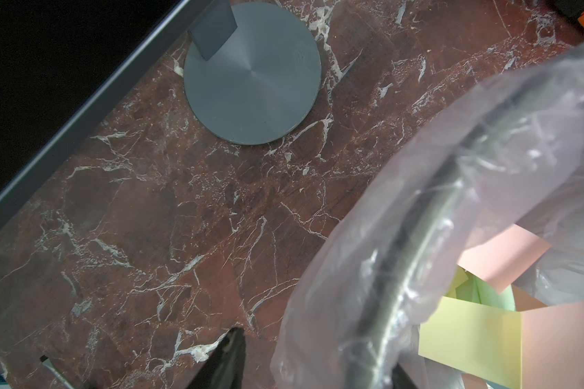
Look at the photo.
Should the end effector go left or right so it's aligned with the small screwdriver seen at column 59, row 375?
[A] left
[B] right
[A] left
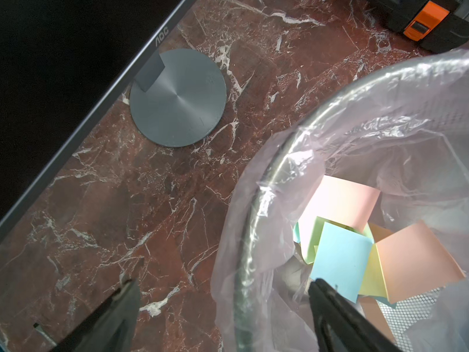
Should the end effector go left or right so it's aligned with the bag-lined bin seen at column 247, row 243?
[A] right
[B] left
[A] right
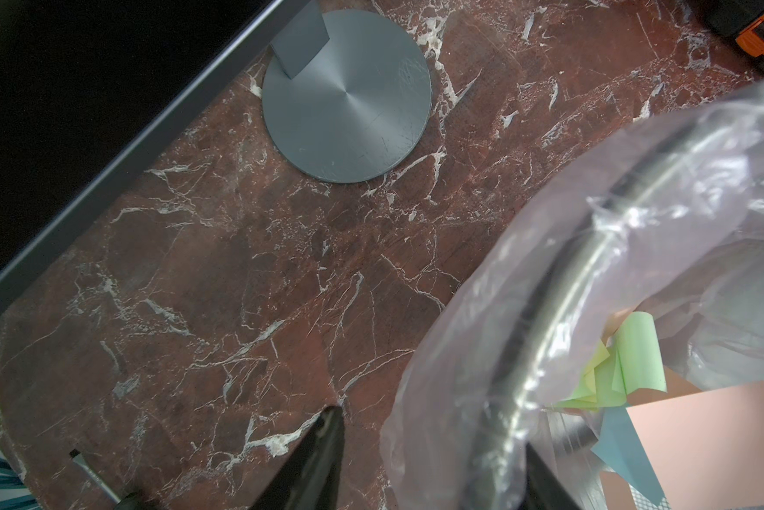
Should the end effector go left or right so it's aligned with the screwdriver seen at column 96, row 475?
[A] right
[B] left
[B] left
